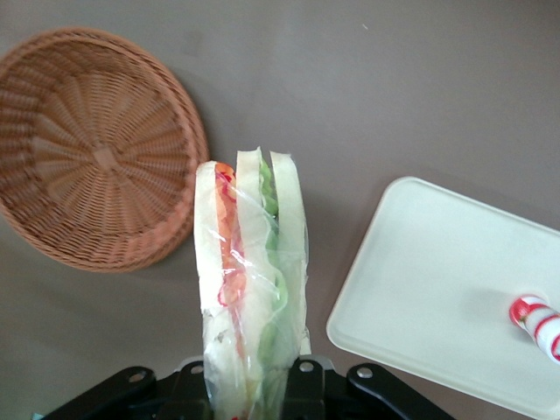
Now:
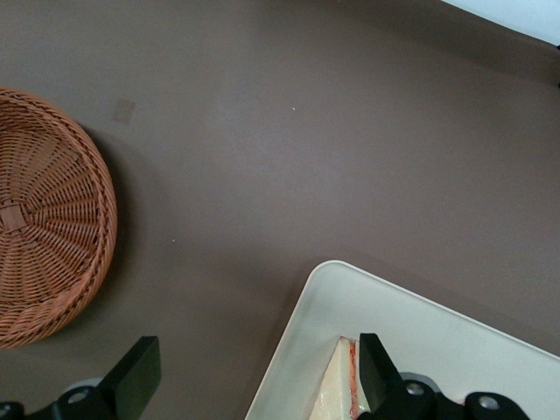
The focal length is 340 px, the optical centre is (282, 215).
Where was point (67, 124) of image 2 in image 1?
[149, 61]
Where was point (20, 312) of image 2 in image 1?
[127, 242]
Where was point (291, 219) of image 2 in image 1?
[365, 141]
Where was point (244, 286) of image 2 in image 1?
[322, 207]
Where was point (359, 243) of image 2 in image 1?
[430, 160]
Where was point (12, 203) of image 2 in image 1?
[103, 144]
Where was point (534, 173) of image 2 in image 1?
out of view
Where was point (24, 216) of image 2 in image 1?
[115, 156]
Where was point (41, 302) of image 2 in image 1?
[143, 233]
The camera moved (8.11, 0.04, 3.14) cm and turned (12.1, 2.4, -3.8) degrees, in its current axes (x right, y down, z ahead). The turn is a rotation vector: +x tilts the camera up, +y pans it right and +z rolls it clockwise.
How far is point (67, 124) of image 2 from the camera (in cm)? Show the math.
Same point in image 1: (149, 61)
Lens distortion: small
Without the rotation = (149, 61) rotated by (-12.1, -2.4, 3.8) degrees = (150, 131)
Disparity in x = 150 - 67 = 83 px
Pixels from centre = 150 - 282 = -132 px
Depth = (focal length × move right - pixels from centre × move ahead) / disparity = (340 × 8.11 - (-132) × 3.14) / 83 = (2757.4 - (-414.48)) / 83 = 3171.88 / 83 = 38.2 cm
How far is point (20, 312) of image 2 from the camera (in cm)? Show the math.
Same point in image 1: (127, 242)
Lens distortion: small
Without the rotation = (127, 242) rotated by (-12.1, -2.4, 3.8) degrees = (99, 306)
Disparity in x = 99 - 20 = 79 px
Pixels from centre = 99 - 282 = -183 px
Depth = (focal length × move right - pixels from centre × move ahead) / disparity = (340 × 8.11 - (-183) × 3.14) / 79 = (2757.4 - (-574.62)) / 79 = 3332.02 / 79 = 42.2 cm
